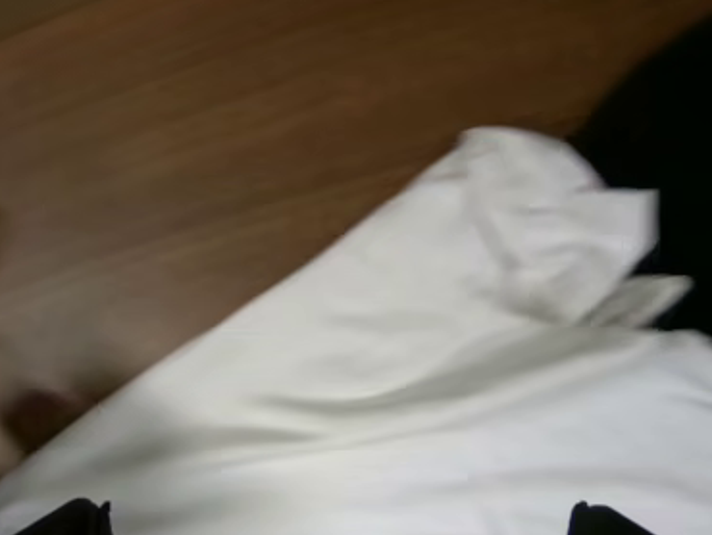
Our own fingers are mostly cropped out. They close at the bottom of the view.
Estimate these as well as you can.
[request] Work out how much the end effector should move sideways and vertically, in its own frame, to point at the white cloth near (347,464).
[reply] 0.4 cm right; 21.1 cm down
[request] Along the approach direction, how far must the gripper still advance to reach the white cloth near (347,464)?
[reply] around 27.6 cm
